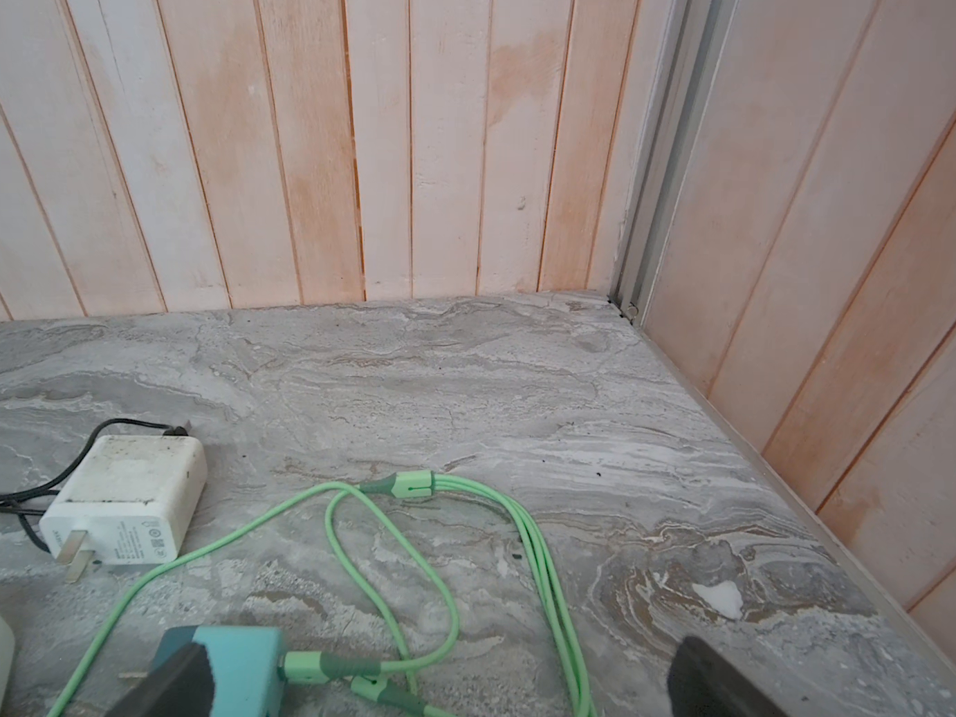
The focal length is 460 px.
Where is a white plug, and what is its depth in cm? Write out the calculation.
Location: (122, 509)
Edges: (111, 435), (136, 564)
Apparent size = sqrt((136 - 111)^2 + (564 - 435)^2) = 131 px
Physical size ≈ 6.6 cm
Depth = focal length * physical size / apparent size = 460 * 6.6 / 131 = 23.2 cm
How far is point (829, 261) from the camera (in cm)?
30.5
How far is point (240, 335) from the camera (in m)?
0.403
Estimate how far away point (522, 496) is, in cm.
26.7
